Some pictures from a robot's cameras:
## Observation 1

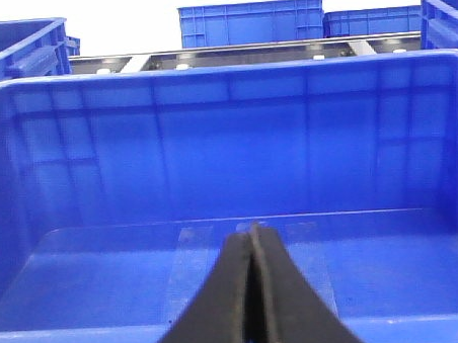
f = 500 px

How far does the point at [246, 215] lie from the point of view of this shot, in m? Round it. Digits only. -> 0.51
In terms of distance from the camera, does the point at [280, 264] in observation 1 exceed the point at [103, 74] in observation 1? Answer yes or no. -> no
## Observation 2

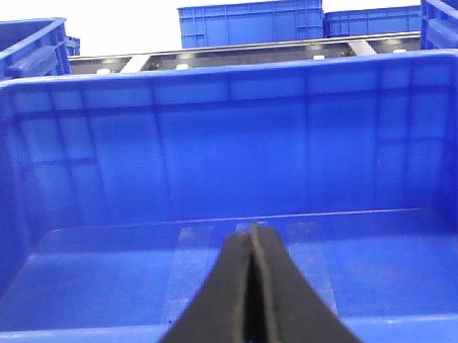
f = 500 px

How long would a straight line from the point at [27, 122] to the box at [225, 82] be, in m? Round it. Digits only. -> 0.19
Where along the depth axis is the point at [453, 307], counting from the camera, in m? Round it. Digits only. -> 0.39
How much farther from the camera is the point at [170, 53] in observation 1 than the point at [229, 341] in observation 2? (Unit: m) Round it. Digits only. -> 1.06
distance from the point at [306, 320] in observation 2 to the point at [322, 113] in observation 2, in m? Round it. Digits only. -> 0.39
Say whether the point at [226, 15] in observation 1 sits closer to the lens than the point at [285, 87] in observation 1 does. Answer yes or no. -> no
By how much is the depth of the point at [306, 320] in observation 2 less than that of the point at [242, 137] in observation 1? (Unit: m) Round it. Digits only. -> 0.39
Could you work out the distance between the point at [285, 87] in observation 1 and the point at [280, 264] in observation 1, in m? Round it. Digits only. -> 0.36
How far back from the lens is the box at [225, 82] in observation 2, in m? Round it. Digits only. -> 0.44
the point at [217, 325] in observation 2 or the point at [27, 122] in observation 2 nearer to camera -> point at [217, 325] in observation 2
